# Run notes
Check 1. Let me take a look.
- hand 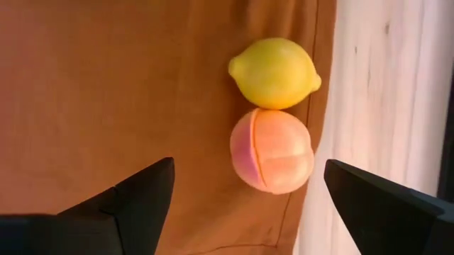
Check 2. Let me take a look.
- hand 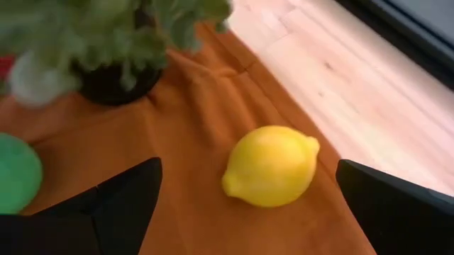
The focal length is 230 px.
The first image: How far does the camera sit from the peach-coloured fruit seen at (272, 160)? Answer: about 134 millimeters
